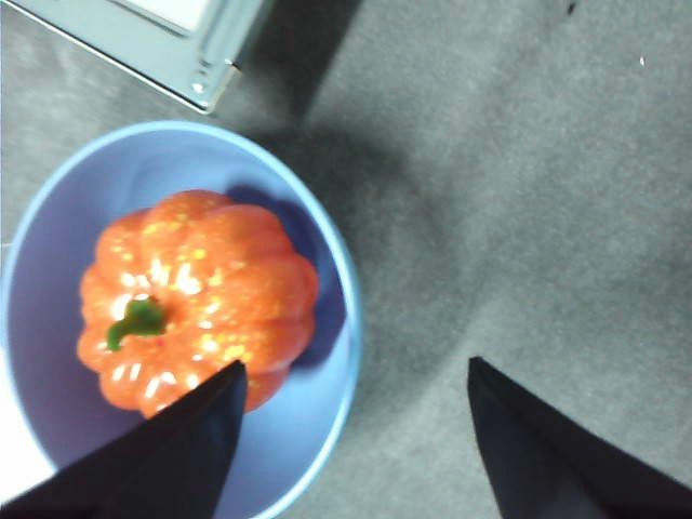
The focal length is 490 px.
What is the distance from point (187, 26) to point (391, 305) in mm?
126

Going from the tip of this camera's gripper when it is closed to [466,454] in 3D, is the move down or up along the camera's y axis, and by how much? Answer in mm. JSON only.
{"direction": "down", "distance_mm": 45}

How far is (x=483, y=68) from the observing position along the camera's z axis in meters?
0.182

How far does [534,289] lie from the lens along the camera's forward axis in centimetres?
17.8

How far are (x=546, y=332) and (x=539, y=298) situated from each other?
0.012m

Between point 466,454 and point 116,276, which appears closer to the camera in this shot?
point 116,276

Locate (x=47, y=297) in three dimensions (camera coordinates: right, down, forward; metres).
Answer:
(-0.116, 0.015, 0.185)

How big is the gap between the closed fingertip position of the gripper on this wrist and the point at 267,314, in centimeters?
4.3

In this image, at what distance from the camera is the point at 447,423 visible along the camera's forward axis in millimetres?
187

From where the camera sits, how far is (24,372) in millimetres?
177

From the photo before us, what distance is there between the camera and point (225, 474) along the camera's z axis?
10.9cm

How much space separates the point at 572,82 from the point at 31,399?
224 millimetres

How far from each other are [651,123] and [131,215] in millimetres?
179

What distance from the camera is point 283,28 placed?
0.205 metres

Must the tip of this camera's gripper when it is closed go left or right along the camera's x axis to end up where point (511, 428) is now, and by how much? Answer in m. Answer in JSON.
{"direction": "right", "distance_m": 0.029}

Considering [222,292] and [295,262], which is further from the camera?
[295,262]

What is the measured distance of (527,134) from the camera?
178 mm

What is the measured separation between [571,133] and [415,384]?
0.109 meters

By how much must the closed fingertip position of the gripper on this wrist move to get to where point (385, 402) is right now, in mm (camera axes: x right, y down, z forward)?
(11, 28, 71)

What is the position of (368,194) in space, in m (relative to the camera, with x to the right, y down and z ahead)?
(0.005, -0.026, 0.195)

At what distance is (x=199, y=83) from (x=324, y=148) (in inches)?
2.14

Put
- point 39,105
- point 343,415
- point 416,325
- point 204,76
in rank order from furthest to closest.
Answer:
point 39,105, point 416,325, point 204,76, point 343,415

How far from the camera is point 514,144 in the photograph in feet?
0.587

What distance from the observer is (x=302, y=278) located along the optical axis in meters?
0.166

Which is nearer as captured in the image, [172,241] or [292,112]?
[172,241]

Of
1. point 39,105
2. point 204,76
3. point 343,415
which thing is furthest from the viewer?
point 39,105

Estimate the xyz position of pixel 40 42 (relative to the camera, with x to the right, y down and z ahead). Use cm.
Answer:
(-15.7, -10.7, 24.3)
